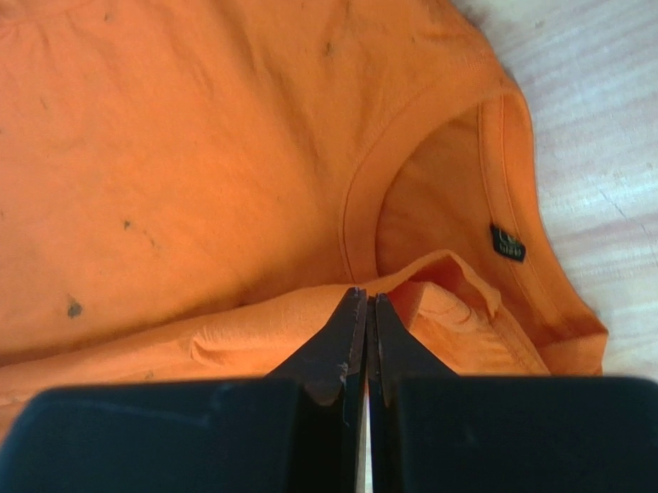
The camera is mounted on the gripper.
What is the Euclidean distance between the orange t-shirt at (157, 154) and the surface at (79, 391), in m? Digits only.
0.244

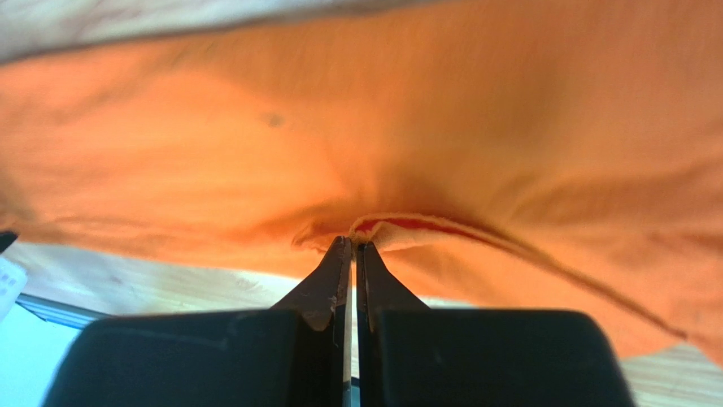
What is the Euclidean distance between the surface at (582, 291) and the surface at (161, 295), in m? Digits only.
0.391

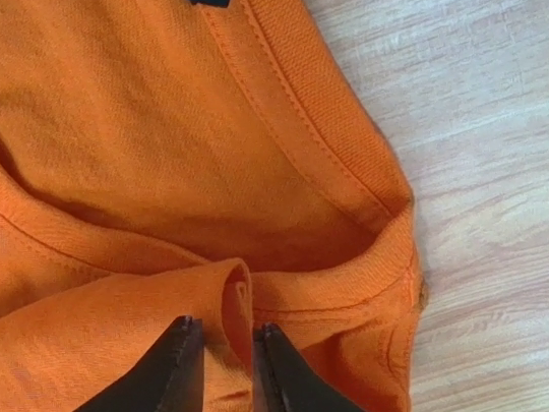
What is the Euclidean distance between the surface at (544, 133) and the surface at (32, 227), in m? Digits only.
0.140

